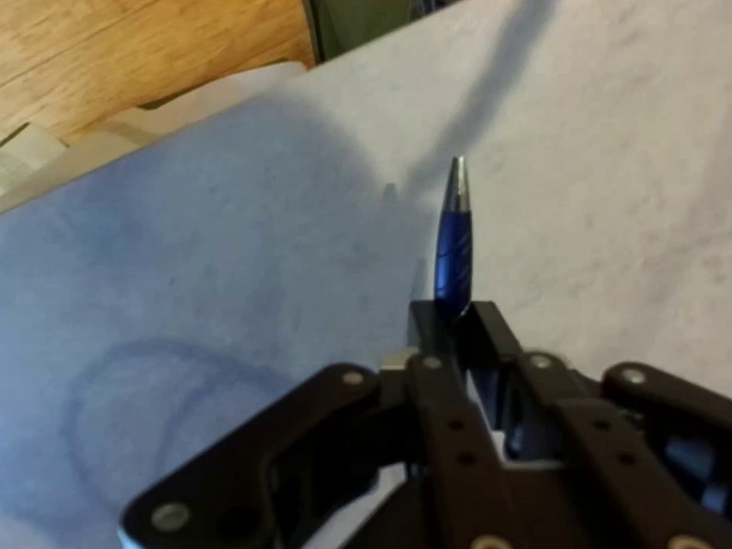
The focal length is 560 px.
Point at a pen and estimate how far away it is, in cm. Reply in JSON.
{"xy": [454, 256], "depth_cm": 17.1}
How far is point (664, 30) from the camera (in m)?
0.198
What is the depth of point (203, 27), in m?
0.927
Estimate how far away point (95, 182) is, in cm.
22.7
